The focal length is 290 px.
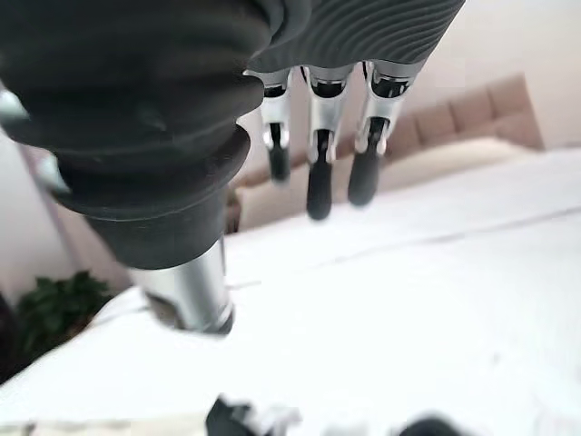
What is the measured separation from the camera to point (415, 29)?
82 millimetres

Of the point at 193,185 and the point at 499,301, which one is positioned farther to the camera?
the point at 499,301

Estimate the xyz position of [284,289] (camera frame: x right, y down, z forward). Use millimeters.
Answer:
(16, 120, 595)

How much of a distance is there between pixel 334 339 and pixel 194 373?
20.8 cm

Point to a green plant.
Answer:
[51, 308]

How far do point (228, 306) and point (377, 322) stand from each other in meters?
0.329

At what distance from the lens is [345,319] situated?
1.408ft

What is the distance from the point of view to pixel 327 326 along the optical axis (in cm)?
42.3

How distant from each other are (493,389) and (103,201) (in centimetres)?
34.1

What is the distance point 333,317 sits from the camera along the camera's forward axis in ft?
1.447

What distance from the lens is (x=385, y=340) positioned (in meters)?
0.361

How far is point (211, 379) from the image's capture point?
0.390 metres

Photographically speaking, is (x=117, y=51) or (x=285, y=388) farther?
(x=285, y=388)

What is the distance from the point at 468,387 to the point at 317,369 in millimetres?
153

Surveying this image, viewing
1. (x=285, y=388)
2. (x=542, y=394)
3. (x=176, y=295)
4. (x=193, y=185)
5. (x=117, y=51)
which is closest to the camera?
(x=117, y=51)

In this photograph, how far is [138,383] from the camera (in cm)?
44.3

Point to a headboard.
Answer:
(472,114)

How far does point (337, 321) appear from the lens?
0.429 meters

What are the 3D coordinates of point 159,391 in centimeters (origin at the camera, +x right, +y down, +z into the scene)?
(-16.6, 22.6, 40.7)
